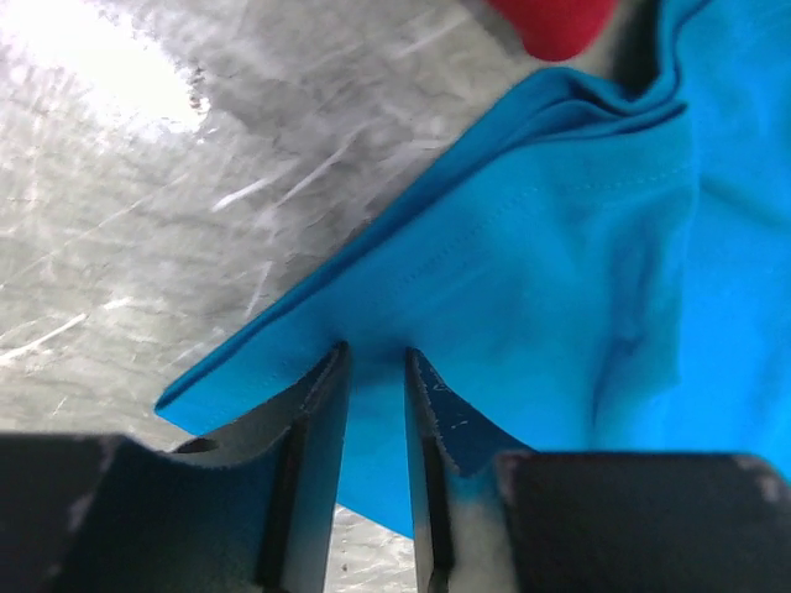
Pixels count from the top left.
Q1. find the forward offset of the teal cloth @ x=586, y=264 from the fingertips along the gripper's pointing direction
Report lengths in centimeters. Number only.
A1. 2.0

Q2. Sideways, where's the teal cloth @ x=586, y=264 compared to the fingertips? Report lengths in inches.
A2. right: 2.5

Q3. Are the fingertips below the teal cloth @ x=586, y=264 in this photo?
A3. yes

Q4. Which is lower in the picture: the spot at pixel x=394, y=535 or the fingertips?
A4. the spot at pixel x=394, y=535

